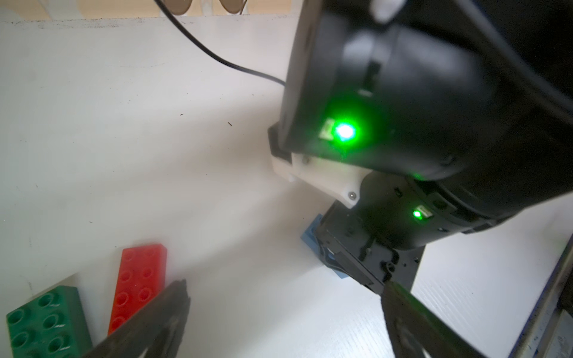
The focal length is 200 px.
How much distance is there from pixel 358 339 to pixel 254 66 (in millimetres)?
418

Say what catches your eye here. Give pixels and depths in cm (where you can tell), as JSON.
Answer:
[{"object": "red brick", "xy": [140, 285], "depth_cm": 17.0}, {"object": "dark green brick", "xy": [46, 319]}]

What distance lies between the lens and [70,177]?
21.9cm

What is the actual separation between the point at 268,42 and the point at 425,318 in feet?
1.625

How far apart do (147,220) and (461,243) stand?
40.0 cm

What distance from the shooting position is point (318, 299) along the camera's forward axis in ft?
0.686

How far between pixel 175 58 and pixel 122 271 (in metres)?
0.327

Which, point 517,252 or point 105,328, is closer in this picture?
point 105,328

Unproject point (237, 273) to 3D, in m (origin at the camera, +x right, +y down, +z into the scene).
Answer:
(-0.050, 0.092, 0.206)

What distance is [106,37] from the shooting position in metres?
0.342

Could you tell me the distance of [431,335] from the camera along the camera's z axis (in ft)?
0.212

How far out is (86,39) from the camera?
0.331 meters

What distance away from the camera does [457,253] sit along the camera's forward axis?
0.886 ft

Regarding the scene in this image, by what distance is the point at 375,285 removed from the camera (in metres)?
0.133

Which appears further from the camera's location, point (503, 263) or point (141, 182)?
point (503, 263)

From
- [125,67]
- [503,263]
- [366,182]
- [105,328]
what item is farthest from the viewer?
[125,67]

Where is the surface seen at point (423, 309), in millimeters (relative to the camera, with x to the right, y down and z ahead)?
(52, 46, 75)

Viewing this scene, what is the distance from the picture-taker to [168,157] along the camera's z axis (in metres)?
0.254
